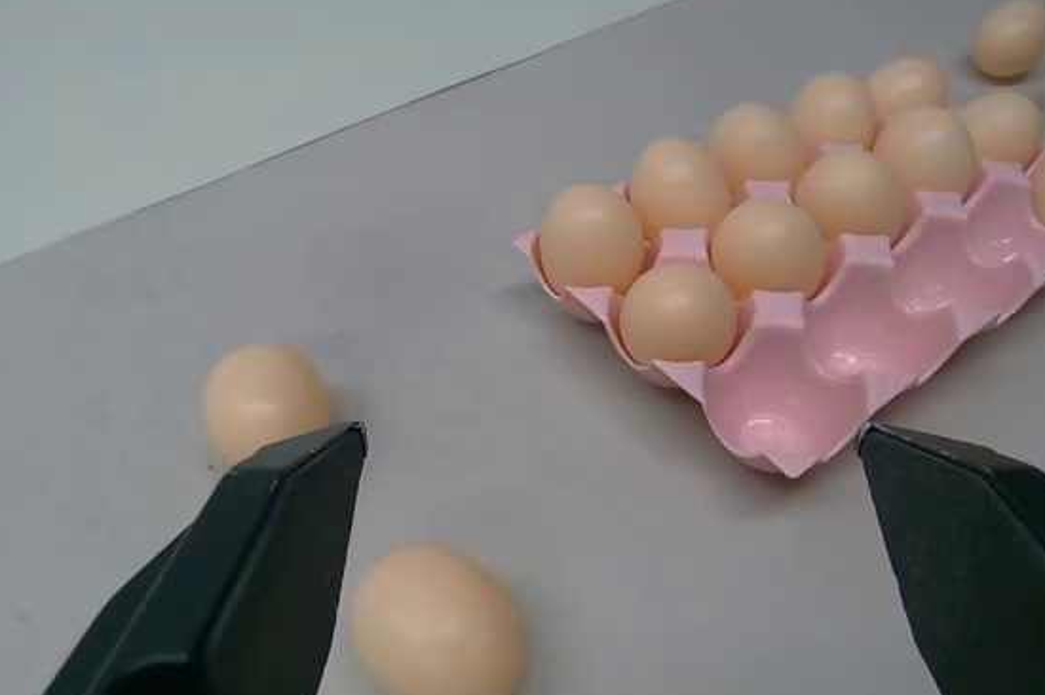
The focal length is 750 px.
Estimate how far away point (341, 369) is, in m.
0.27
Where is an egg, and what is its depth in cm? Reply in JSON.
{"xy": [437, 627], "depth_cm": 16.9}
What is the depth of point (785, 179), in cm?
28.9
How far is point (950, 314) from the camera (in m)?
0.24
